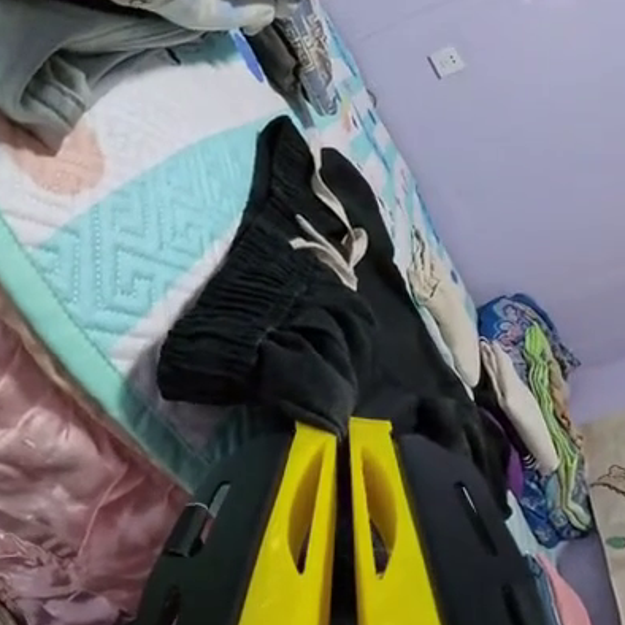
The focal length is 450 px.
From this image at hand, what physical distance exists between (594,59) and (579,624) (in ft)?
7.68

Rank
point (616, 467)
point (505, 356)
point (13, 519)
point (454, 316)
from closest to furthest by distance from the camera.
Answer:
point (13, 519) → point (454, 316) → point (505, 356) → point (616, 467)

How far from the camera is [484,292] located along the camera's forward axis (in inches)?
92.27

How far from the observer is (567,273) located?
2206 millimetres

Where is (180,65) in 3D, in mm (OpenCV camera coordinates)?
(-132, -250, 414)

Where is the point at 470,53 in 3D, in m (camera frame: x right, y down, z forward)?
(0.654, -1.182, 1.779)

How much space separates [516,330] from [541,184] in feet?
2.43

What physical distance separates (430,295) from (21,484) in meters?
0.98

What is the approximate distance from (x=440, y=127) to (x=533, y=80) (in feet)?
1.60

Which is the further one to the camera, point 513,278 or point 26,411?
point 513,278

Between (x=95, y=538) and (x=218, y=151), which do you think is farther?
(x=218, y=151)

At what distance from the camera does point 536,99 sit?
181.5 cm

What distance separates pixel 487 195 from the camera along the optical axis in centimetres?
208.7

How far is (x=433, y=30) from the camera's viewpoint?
1.76 m

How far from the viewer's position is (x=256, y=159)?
19.37 inches

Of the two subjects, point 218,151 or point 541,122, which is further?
point 541,122

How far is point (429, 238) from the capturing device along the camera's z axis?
180.5 centimetres

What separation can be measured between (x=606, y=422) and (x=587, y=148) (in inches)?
55.64

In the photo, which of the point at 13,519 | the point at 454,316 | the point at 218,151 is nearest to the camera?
the point at 13,519

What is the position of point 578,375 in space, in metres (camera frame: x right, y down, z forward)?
(1.642, 0.323, 2.448)

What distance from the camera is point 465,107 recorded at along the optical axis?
1.90 meters

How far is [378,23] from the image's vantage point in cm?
178.8

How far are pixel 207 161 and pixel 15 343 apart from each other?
0.23m
